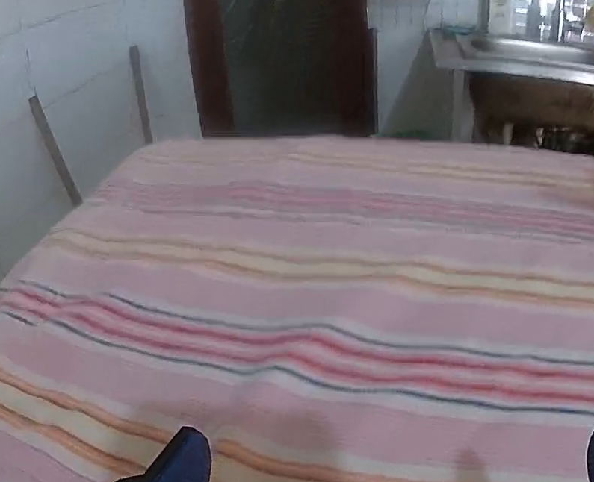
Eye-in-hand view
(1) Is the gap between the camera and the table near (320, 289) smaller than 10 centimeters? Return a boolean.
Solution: False
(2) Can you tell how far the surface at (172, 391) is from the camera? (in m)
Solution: I'd estimate 0.201 meters.
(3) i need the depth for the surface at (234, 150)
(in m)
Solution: Looks like 0.438 meters.
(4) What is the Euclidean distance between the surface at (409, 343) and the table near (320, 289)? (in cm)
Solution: 6.2 centimeters
